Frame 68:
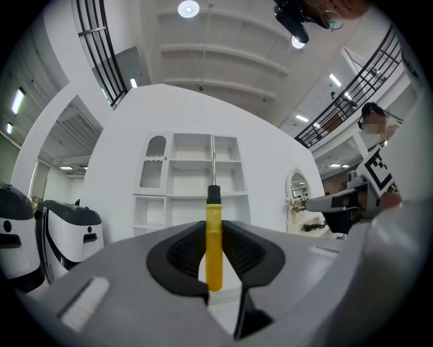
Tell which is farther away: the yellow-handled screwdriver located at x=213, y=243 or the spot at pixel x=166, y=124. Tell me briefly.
The spot at pixel x=166, y=124, I'd say.
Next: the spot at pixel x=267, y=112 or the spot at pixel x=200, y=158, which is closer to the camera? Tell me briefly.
the spot at pixel x=200, y=158
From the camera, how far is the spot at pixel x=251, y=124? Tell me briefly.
Roughly 1.61m.
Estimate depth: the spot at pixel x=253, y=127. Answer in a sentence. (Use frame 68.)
The spot at pixel x=253, y=127 sits about 1.59m away.
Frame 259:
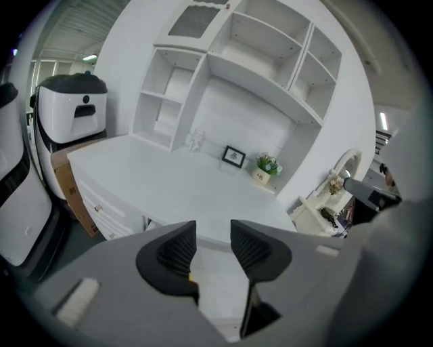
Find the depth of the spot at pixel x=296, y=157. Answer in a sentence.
It's about 0.53m away.
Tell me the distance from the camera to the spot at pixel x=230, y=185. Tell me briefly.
Looks like 0.47m.
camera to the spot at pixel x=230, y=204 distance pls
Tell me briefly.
Roughly 0.36m from the viewpoint.
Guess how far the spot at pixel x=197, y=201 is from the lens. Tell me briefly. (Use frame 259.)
Around 0.31m.
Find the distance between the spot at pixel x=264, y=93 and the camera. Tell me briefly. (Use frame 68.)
About 4.04m.
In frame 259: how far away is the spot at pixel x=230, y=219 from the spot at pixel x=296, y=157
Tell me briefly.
Looks like 0.57m.
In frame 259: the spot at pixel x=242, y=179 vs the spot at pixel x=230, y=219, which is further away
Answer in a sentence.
That would be the spot at pixel x=242, y=179.
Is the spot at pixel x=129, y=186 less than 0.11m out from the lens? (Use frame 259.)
nope
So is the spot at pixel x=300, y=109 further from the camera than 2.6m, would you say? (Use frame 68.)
yep
